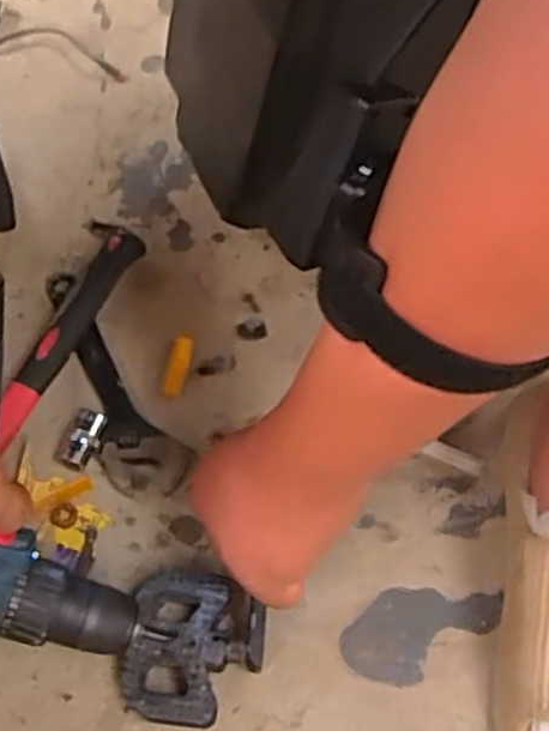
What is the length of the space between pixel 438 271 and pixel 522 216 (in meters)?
0.032

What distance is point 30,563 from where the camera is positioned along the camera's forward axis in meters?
0.431

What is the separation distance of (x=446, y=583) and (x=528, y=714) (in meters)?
0.094

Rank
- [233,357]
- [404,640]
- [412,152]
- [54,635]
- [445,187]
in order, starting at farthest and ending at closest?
1. [233,357]
2. [404,640]
3. [54,635]
4. [412,152]
5. [445,187]

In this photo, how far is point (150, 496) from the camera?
21.64 inches

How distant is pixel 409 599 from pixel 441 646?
3.3cm

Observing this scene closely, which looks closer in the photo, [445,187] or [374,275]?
[445,187]

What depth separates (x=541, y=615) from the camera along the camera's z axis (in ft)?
1.467

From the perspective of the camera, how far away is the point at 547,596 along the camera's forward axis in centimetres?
44.7

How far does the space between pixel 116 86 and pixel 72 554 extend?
43.8 cm

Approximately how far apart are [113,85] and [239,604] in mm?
490

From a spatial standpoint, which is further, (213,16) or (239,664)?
(213,16)

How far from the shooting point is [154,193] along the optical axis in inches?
27.36

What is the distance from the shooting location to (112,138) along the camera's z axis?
28.65 inches

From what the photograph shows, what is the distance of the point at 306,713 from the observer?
0.468 meters

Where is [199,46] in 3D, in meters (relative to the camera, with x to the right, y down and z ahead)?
(-0.050, -0.211, 0.582)

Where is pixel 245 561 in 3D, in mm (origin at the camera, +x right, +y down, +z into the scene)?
(-15, 99, 417)

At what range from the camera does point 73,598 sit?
43.8 centimetres

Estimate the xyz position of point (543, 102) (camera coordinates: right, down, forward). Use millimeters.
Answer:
(66, -64, 215)

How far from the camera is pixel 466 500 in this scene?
54.2 cm

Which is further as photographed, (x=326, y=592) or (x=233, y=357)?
(x=233, y=357)

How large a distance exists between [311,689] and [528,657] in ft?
0.404

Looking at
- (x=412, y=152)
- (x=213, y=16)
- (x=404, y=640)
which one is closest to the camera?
(x=412, y=152)
